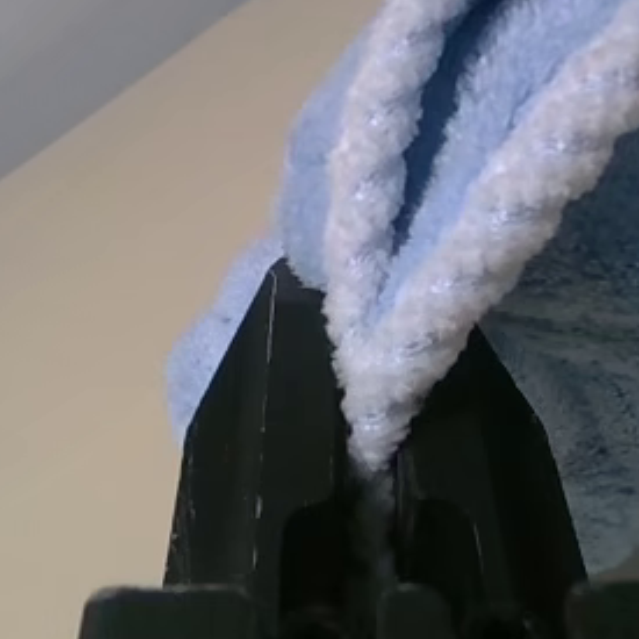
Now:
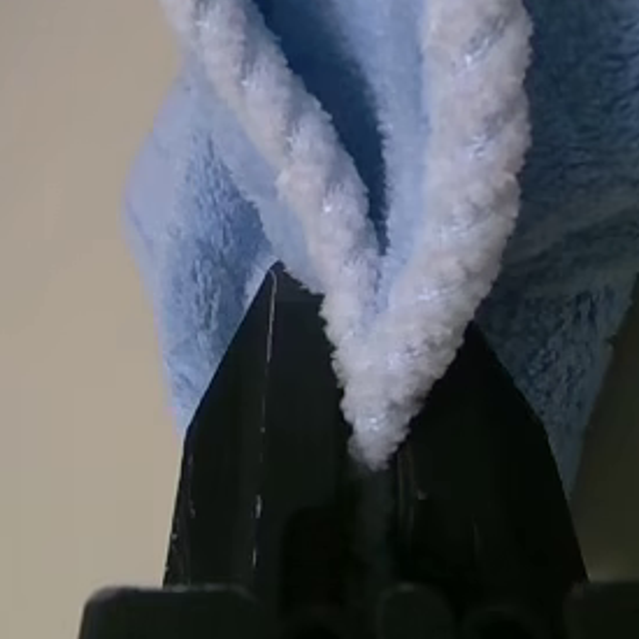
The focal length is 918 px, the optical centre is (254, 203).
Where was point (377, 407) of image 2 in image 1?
moved
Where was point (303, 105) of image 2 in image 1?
moved
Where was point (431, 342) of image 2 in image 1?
moved
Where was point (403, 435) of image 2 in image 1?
on the gripper
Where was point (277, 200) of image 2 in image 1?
moved
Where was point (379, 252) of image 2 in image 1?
moved
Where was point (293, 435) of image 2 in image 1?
on the gripper
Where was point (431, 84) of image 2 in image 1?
moved
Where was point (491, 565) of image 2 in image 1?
on the gripper
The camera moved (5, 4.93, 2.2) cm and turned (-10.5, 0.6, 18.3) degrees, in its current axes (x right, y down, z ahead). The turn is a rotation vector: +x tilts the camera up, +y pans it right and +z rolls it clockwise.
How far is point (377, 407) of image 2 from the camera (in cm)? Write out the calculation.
In image 1: it moved, so can't triangulate
Depth by eye ≈ 8.2 cm
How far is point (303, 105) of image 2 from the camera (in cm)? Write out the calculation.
In image 1: it moved, so can't triangulate
Depth by eye ≈ 9.4 cm
